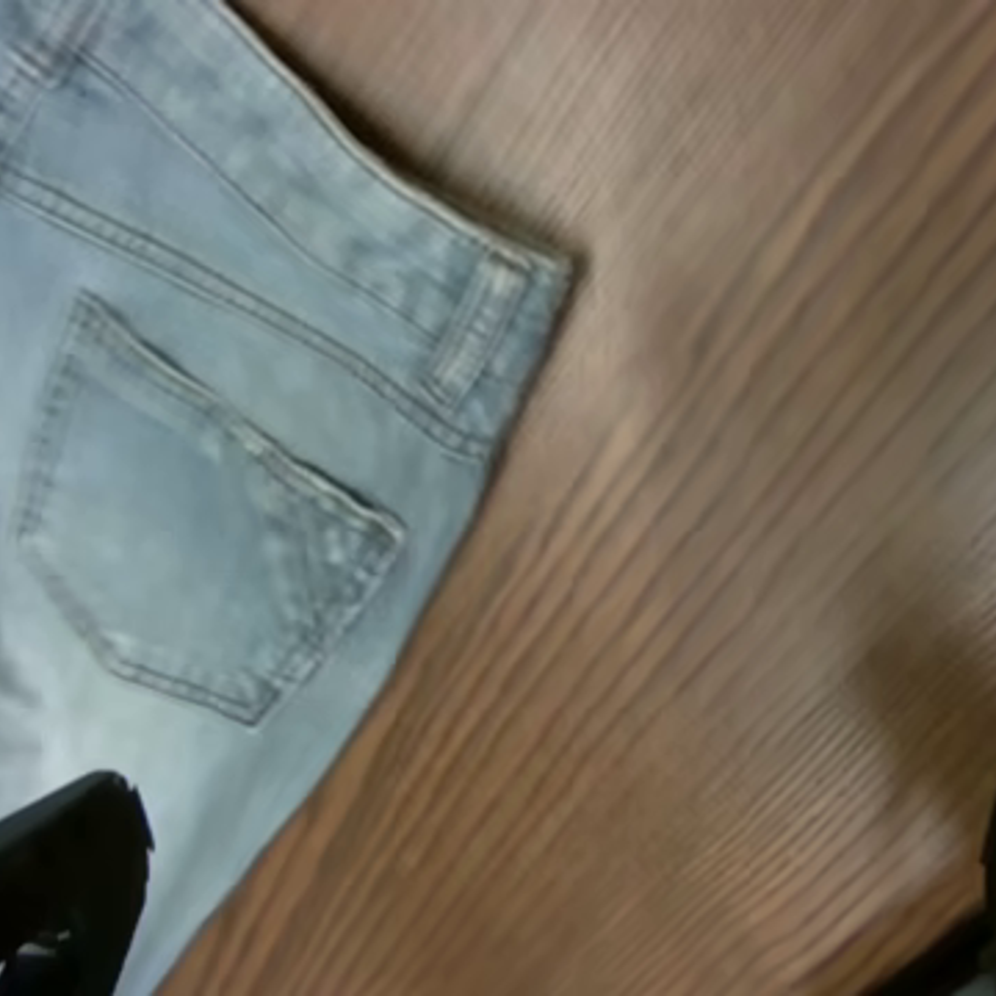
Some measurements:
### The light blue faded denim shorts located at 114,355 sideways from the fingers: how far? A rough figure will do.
15 centimetres to the left

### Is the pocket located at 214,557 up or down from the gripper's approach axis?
down

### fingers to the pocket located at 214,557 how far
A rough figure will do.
around 26 centimetres

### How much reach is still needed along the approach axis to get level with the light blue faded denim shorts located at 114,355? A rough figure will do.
around 22 centimetres

